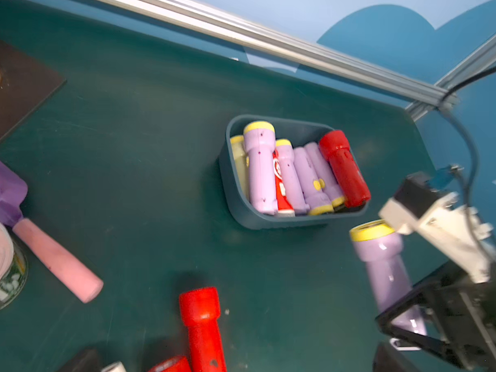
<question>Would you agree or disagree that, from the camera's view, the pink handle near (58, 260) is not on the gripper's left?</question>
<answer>disagree</answer>
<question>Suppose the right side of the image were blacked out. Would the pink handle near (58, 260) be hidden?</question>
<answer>no</answer>
